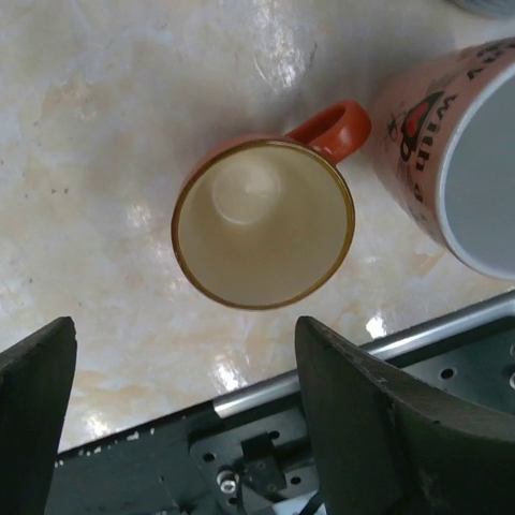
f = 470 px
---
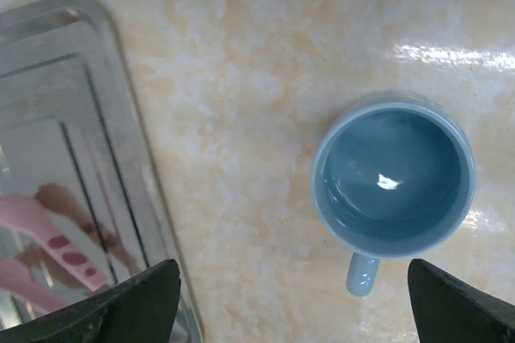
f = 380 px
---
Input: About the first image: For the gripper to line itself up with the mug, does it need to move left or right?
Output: right
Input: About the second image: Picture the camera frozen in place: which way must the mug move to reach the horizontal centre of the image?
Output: left
